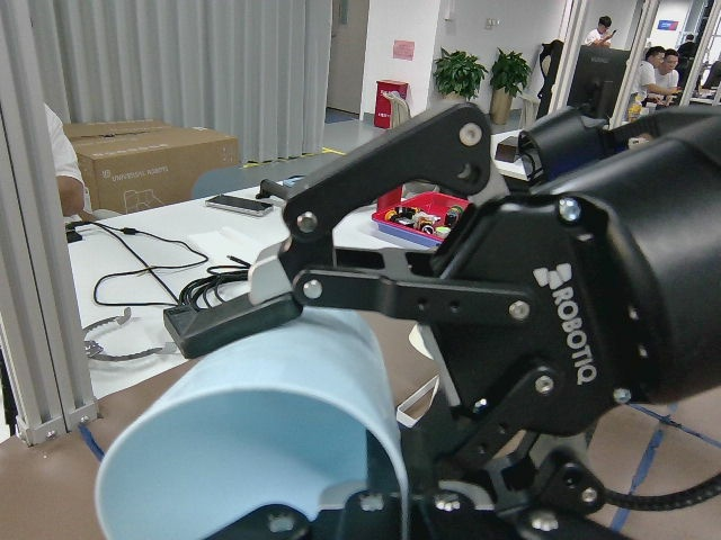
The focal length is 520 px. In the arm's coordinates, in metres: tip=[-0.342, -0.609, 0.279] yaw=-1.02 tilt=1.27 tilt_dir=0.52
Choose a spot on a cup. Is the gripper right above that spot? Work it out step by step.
Cup: pixel (259, 439)
Spot straight below the gripper: (403, 459)
Offset right in the picture: about -0.046 m
Offset up in the picture: about 0.014 m
Picture right, in the arm's axes = (cos(yaw), sin(yaw)) = (cos(-1.02), sin(-1.02)) = (0.523, -0.852)
Picture up, in the arm's axes = (-sin(yaw), cos(yaw)) = (0.852, 0.523)
Move = offset right * picture right + offset up * picture up = -0.046 * (0.523, -0.852) + 0.014 * (0.852, 0.523) = (-0.012, 0.047) m
New position = tip + move = (-0.342, -0.609) + (-0.012, 0.047) = (-0.354, -0.562) m
Length of the move = sqrt((-0.012)^2 + 0.047^2) = 0.049 m
Lined up (within 0.02 m)? 0.049 >= 0.02, so no
